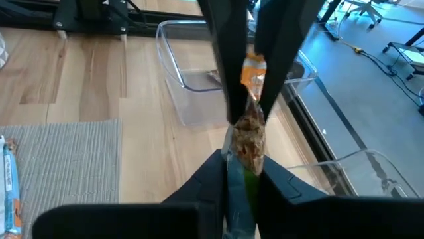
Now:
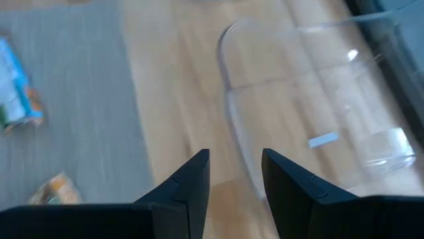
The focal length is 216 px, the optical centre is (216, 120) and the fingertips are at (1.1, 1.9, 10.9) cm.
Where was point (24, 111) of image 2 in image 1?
[4, 227]
